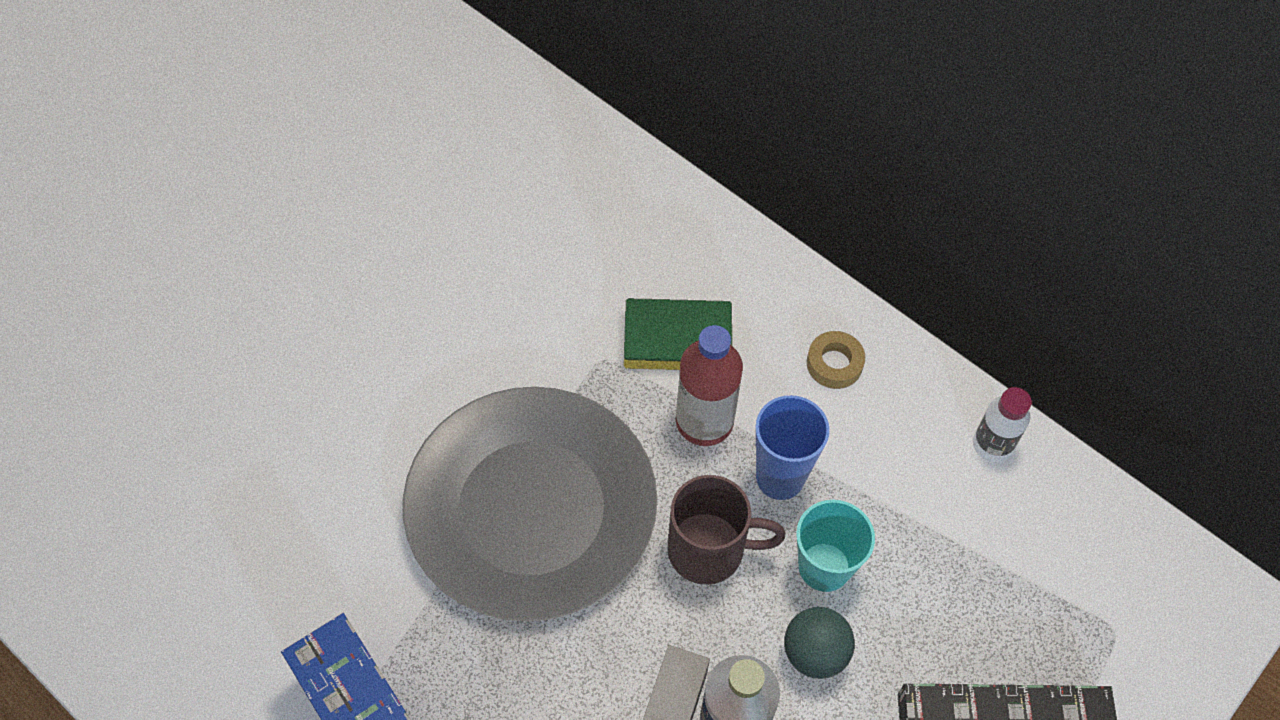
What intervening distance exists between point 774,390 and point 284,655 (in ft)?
1.865

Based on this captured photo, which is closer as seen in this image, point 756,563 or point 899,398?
point 756,563

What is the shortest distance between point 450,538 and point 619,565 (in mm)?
171

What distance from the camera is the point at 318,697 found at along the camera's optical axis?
1255mm

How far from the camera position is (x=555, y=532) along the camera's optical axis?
1.420m

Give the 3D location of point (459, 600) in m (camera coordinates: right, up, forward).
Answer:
(-0.173, -0.231, 1.363)

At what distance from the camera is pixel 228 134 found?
5.455 ft

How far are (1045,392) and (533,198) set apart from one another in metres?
0.679

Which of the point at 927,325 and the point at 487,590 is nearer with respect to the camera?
the point at 487,590

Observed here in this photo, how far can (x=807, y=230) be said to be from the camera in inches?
74.40

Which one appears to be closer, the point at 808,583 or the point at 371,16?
the point at 808,583

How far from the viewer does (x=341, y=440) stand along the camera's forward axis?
1.472 metres

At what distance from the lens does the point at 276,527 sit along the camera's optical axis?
1423 millimetres

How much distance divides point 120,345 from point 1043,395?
109.1cm

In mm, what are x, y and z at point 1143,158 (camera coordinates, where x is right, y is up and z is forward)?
(490, 196, 1380)

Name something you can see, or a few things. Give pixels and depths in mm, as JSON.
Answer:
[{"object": "bottle", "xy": [708, 388], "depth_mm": 1368}, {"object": "ball", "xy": [819, 642], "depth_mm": 1306}]

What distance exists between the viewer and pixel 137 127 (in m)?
1.666

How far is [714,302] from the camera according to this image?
1.530 metres
